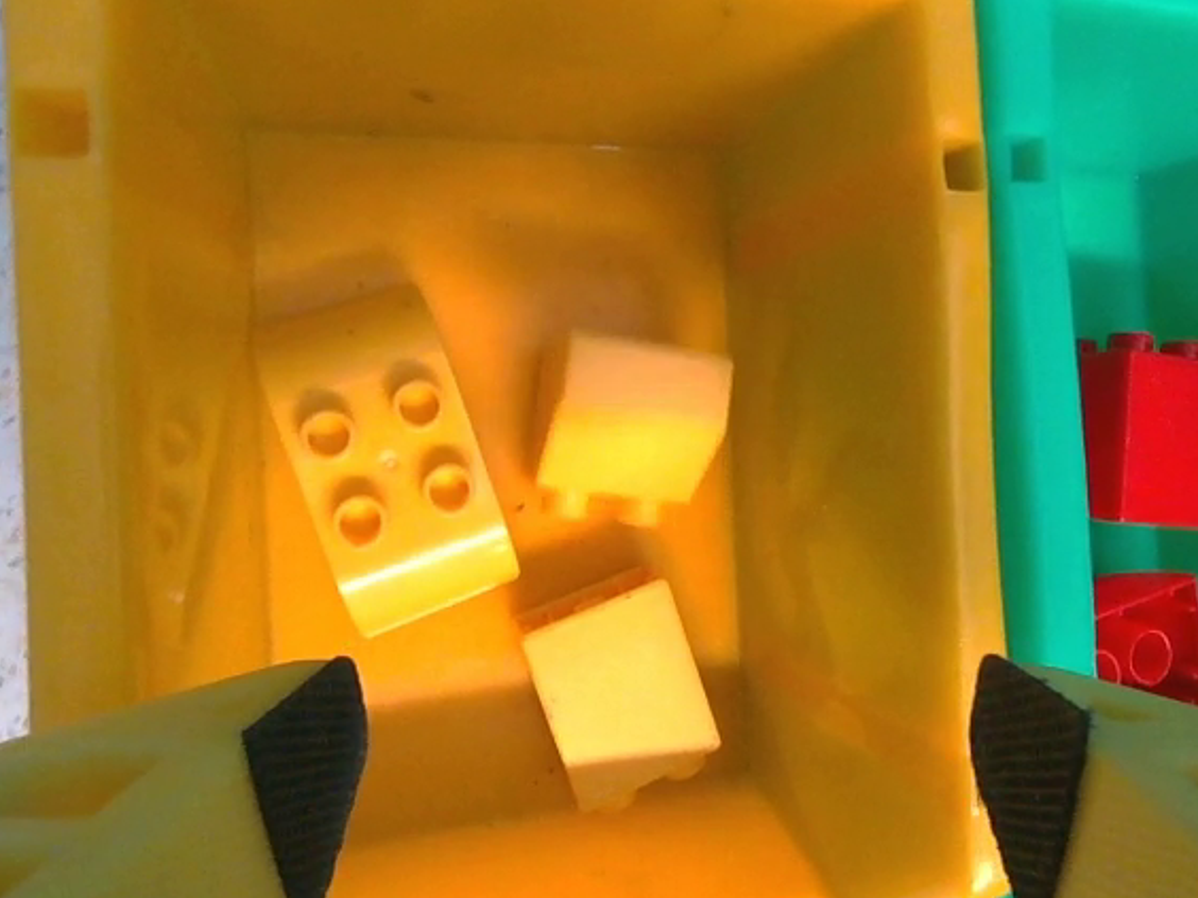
width across the yellow brick at (355,376): 3 centimeters
depth reading for the yellow brick at (355,376): 15 centimeters
est. length of the yellow brick at (355,376): 6 centimeters
